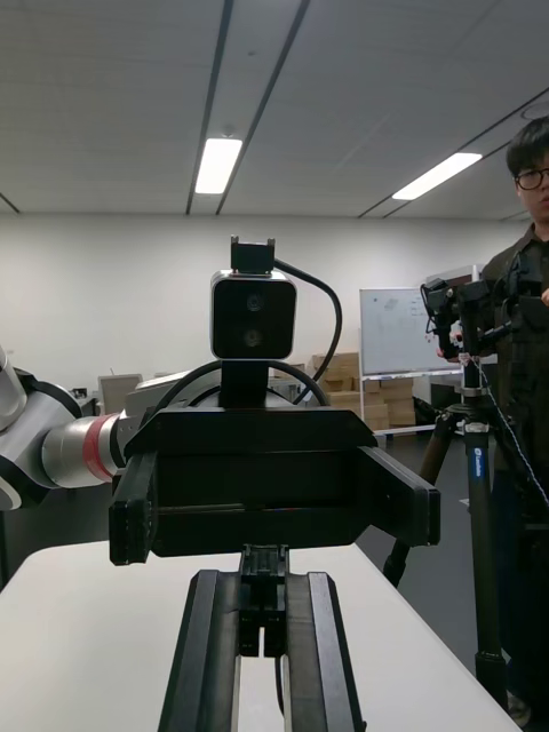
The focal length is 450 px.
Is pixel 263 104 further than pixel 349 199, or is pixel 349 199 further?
pixel 349 199

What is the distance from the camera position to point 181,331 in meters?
5.476

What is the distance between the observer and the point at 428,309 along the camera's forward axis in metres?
1.144

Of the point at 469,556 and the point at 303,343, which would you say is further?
the point at 303,343

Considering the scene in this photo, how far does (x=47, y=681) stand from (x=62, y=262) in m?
5.397

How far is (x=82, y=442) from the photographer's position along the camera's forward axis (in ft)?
1.412

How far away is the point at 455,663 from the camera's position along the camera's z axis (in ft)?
2.061

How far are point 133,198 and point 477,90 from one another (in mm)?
3588

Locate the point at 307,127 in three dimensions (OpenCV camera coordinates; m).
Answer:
(0.335, -2.064, 3.844)

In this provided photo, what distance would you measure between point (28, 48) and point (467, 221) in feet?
19.069

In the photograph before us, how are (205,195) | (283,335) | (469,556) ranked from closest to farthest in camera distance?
(283,335) < (469,556) < (205,195)

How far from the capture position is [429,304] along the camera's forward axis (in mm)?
1117

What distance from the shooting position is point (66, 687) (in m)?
0.605

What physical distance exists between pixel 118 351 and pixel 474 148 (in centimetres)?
437.6

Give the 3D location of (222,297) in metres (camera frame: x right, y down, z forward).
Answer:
(-0.022, -0.033, 0.215)

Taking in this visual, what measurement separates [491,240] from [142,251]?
16.297ft

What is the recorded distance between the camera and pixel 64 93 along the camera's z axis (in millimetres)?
3162

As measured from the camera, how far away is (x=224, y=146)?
4.093m

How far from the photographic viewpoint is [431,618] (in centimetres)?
198.1

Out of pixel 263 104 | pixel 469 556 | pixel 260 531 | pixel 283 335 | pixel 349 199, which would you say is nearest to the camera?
pixel 260 531

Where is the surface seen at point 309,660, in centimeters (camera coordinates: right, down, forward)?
(0.7, 5.2, 7.9)

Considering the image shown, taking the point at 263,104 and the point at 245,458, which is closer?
the point at 245,458

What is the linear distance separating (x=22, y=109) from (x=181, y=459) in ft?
13.496
